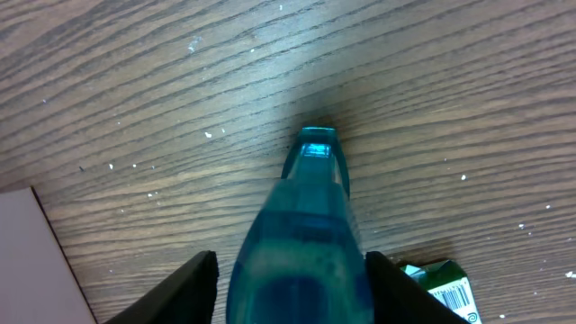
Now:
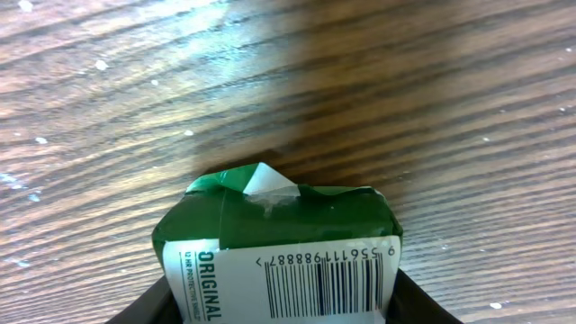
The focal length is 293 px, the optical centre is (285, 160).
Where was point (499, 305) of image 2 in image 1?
[503, 316]
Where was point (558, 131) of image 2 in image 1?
[515, 236]
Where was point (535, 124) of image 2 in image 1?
[506, 233]
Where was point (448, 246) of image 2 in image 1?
[476, 283]
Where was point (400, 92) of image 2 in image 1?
[456, 220]
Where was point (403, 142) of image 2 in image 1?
[456, 237]
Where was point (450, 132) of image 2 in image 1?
[474, 234]
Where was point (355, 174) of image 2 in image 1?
[437, 249]
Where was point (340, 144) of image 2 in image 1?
[432, 237]
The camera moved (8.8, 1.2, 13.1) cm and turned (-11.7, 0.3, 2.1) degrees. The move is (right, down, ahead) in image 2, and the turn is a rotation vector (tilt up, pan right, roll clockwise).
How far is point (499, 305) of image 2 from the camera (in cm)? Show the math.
In image 1: (503, 316)
Lens distortion: small
With the camera's turn undone = (503, 316) rotated by (11.7, -0.3, -2.1) degrees = (488, 238)
Parallax in y = 238 - 305 = -67 px
Pixels from centre = 238 - 160 = 78 px
Depth = (focal length * move down - pixels from centre * move ahead) / parallax = (293 * 1.2 - 78 * 13.1) / (-67) = (351.6 - 1021.8) / (-67) = -670.2 / (-67) = 10.0 cm
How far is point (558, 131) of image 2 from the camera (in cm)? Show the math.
In image 1: (515, 236)
Lens distortion: small
With the camera's turn undone = (515, 236) rotated by (11.7, -0.3, -2.1) degrees = (508, 166)
Parallax in x = 508 - 558 = -50 px
Pixels from centre = 508 - 285 = 223 px
Depth = (focal length * move right - pixels from centre * move ahead) / parallax = (293 * 8.8 - 223 * 13.1) / (-50) = (2578.4 - 2921.3) / (-50) = -342.9 / (-50) = 6.9 cm
